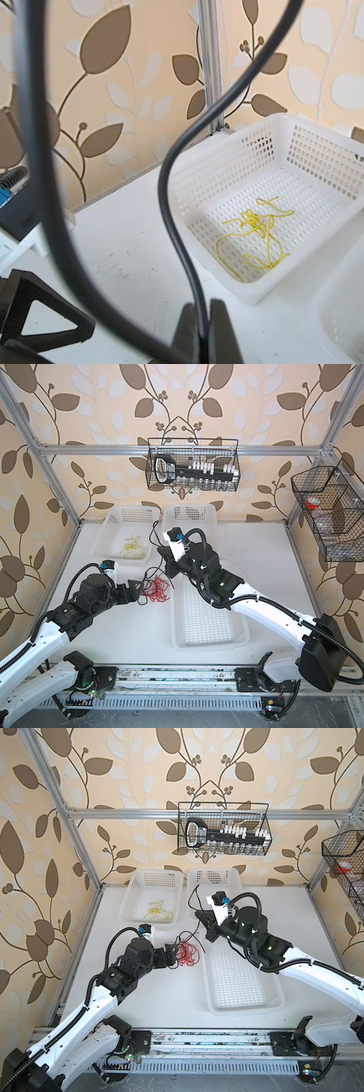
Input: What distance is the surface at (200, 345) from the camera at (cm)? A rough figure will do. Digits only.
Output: 8
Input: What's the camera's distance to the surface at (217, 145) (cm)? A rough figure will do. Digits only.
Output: 56
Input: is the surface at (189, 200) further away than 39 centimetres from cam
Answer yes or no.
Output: yes
